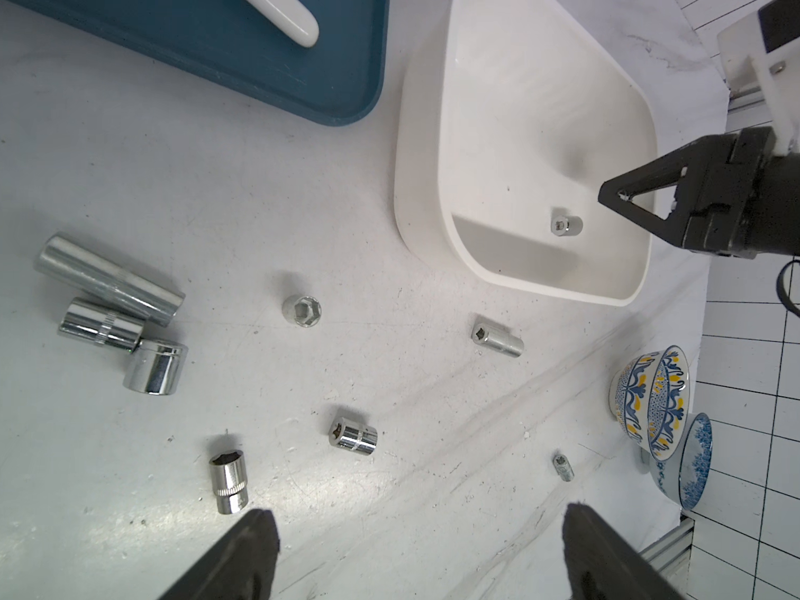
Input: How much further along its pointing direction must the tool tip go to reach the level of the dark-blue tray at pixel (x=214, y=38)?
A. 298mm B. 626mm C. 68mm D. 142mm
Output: D
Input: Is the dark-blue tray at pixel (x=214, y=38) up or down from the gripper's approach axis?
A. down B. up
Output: B
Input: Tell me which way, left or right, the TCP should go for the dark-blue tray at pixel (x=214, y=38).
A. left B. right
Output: A
